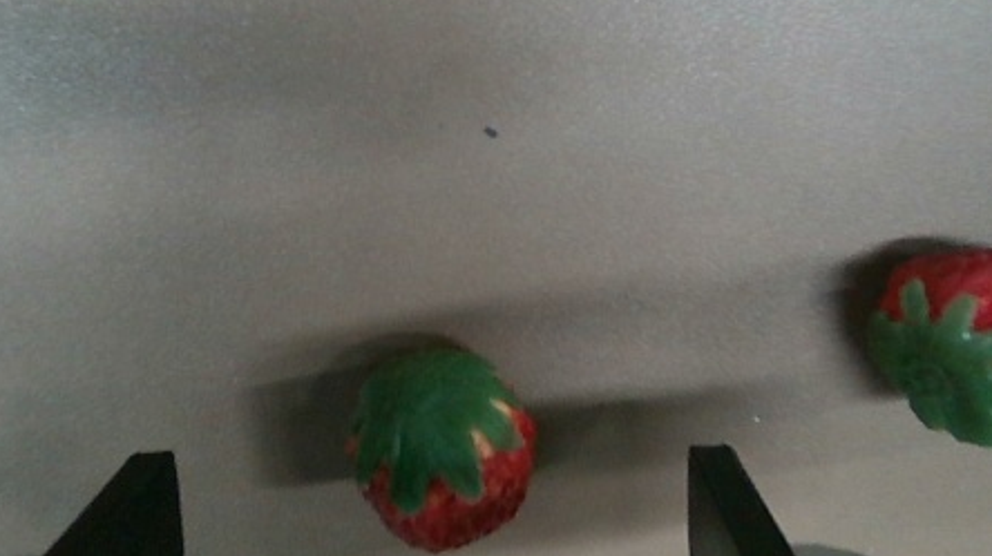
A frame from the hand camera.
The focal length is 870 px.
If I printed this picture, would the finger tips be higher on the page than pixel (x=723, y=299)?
No.

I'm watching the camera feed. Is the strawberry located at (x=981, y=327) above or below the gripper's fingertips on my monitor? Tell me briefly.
The strawberry located at (x=981, y=327) appears above the gripper's fingertips in the frame.

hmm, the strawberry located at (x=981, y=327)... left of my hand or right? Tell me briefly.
From the hand's current position, the strawberry located at (x=981, y=327) is to the right.

